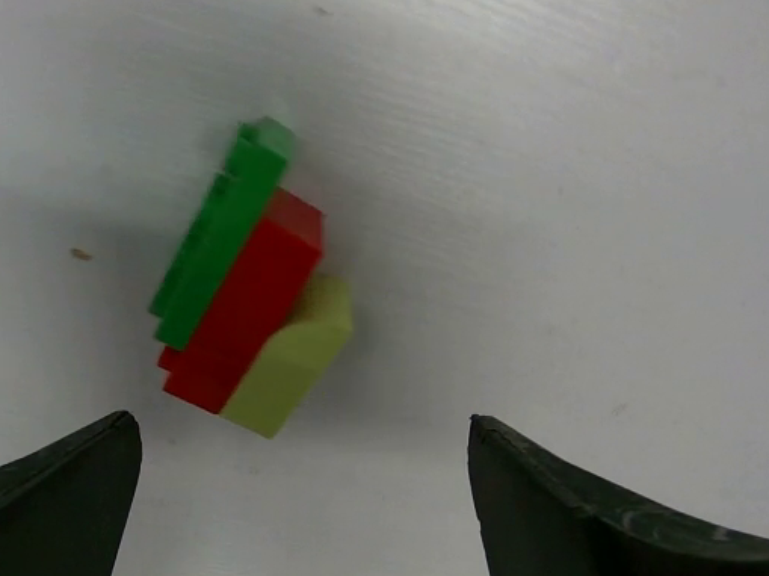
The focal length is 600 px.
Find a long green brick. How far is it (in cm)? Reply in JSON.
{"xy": [301, 348], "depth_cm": 17.2}
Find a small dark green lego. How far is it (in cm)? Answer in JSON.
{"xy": [237, 197], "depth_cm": 14.7}
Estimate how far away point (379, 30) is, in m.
0.155
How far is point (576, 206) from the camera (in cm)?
18.2
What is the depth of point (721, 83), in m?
0.163
